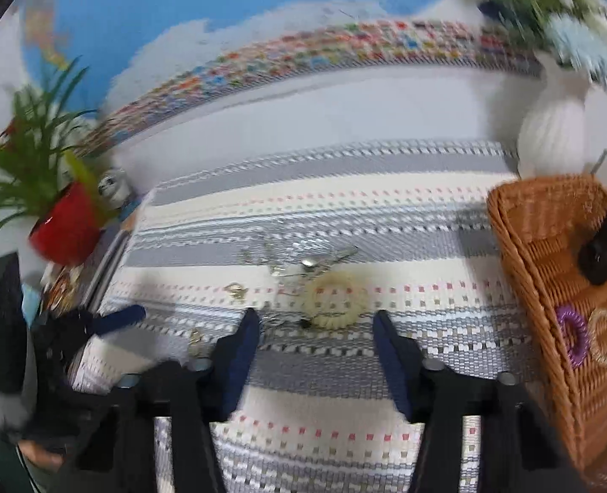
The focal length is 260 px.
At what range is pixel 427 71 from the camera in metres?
0.24

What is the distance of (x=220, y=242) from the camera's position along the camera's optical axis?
12.31 inches

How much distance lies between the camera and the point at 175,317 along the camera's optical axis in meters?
0.26

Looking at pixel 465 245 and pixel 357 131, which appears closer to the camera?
pixel 465 245

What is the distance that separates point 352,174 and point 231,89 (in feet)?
0.67

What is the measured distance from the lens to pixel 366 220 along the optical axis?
27.1 centimetres

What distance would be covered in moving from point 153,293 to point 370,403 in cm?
28.2

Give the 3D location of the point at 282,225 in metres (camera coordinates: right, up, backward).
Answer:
(-0.025, 0.025, -0.300)

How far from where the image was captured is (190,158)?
40.4 cm

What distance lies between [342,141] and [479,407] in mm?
349

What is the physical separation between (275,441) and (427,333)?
149mm

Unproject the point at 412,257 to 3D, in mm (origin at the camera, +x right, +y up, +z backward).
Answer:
(102, -11, -230)

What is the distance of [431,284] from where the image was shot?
0.21 metres

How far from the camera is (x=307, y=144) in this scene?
356 millimetres

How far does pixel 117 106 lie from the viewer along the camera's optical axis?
320 mm

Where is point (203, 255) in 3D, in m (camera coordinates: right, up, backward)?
(-0.125, -0.011, -0.309)

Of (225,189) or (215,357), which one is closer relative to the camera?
(215,357)

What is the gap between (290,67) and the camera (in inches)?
10.58

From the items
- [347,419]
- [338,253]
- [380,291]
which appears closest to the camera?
[347,419]

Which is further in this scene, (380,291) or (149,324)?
(149,324)

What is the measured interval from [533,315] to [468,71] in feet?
0.95

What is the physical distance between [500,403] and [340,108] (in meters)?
0.34

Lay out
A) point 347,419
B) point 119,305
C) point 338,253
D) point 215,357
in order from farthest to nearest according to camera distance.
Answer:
point 119,305 > point 338,253 > point 347,419 > point 215,357
